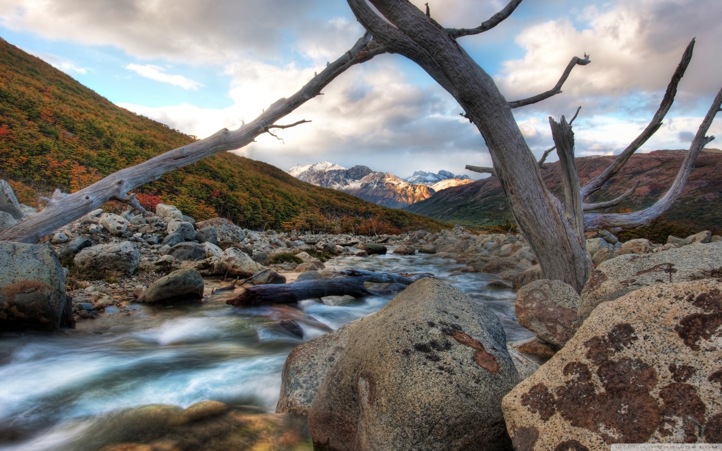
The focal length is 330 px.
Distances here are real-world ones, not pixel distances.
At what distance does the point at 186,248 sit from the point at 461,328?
9.22m

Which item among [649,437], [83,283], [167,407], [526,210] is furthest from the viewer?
[83,283]

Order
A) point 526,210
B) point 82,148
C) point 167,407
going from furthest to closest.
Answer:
point 82,148 → point 526,210 → point 167,407

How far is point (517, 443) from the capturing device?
63.0 inches

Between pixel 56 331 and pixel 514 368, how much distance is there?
5841 millimetres

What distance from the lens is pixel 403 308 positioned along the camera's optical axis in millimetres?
2660

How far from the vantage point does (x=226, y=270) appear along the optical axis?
8.73m

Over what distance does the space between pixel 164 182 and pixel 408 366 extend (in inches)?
984

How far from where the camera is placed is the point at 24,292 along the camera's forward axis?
4242mm

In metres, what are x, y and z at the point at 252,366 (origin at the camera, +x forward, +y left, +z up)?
(4.32, 1.40, -1.83)

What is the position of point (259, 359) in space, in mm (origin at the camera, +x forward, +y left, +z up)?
(4539, 1388, -1834)

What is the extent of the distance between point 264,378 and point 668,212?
8170 centimetres

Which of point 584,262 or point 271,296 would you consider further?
point 271,296

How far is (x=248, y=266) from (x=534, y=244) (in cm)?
677

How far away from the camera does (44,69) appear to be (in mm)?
32969

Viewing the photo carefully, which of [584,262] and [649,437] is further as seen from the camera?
[584,262]

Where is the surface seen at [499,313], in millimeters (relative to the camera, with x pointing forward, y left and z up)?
(7285, -3030, -1931)

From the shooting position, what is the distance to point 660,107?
4523mm

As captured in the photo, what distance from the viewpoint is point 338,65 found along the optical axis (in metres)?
7.53

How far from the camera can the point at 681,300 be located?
59.1 inches

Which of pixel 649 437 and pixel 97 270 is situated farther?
pixel 97 270

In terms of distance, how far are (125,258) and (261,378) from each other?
5292 mm

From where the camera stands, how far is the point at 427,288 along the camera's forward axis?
9.57 ft
